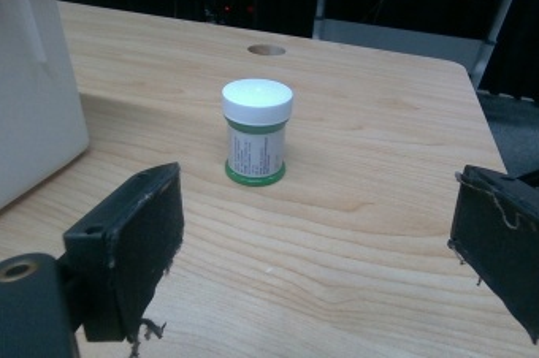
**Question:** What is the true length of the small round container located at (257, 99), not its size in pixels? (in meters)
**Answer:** 0.065 meters

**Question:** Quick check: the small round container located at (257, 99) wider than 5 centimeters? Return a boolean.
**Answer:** false

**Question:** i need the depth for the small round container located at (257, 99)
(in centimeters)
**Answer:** 19.4 centimeters

